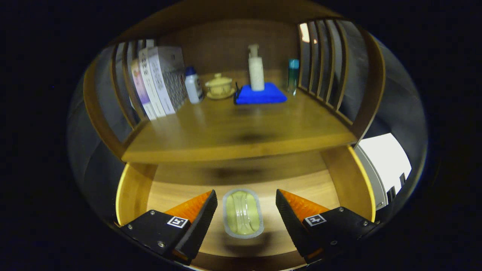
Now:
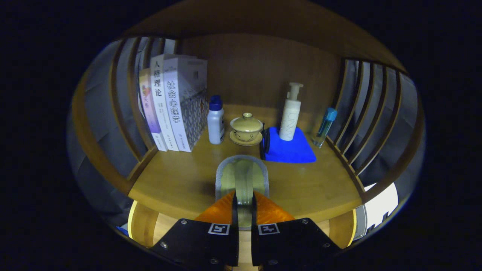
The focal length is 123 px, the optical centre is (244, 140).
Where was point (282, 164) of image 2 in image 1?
[254, 106]
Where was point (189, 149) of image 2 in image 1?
[173, 111]
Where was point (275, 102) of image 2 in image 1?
[243, 66]
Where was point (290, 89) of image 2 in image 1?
[250, 51]
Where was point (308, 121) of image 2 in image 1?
[279, 77]
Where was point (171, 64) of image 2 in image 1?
[153, 51]
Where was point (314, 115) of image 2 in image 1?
[283, 71]
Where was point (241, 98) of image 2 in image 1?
[213, 68]
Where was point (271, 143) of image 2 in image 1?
[242, 92]
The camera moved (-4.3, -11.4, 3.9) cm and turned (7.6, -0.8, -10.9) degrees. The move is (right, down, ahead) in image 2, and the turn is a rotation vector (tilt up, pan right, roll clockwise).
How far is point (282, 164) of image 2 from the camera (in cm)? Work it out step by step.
In image 1: (254, 106)
Lens distortion: too large to triangulate
Estimated depth ≈ 27.0 cm
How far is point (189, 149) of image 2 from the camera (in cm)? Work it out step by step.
In image 1: (173, 111)
Lens distortion: too large to triangulate
Estimated depth ≈ 27.9 cm
